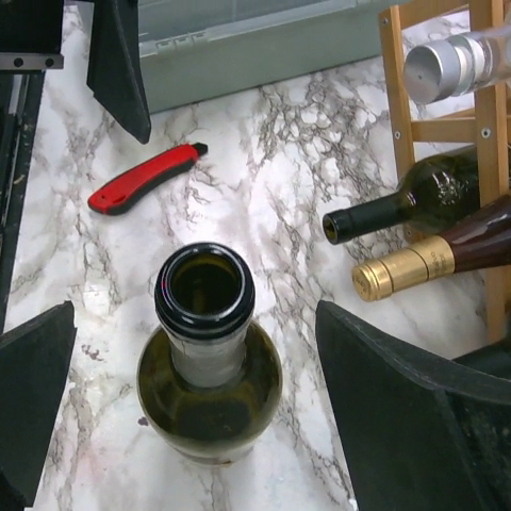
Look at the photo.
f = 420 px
Locate the red box cutter first; is the wine rack @ [500, 119] on its left or right side in the image? right
In camera depth, does carrying the red box cutter to the wine rack @ [500, 119] take it farther from the lens or closer to the lens? closer
Is the grey plastic box @ [204, 48] within 80 centimetres of the gripper fingertips along a straight line? Reply YES or NO. YES
What camera-frame translation would place the wine rack @ [500, 119] exactly where the bottle @ [210, 369] is (left/right, up/down, forward/back)? left 21.3 centimetres, down 14.1 centimetres and back 15.7 centimetres
